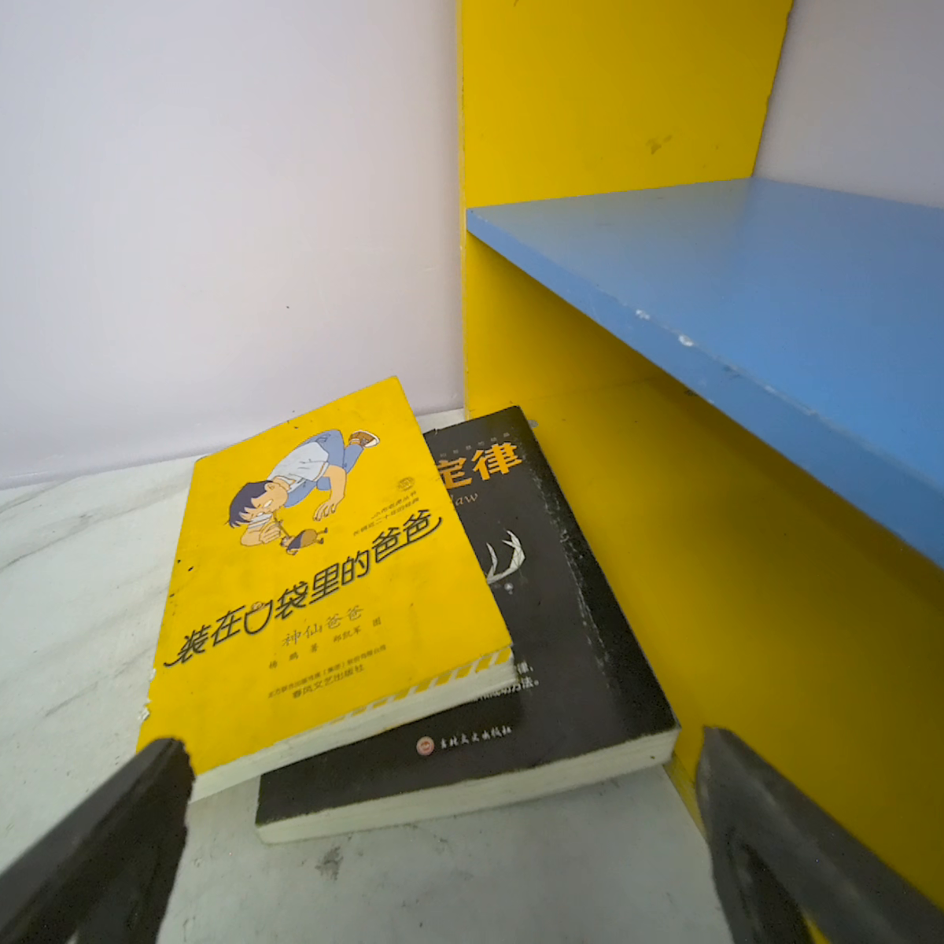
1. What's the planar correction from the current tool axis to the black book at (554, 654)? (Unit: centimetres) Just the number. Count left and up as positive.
[-4.9, -7.1]
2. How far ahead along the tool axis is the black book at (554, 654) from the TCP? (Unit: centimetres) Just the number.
9.2
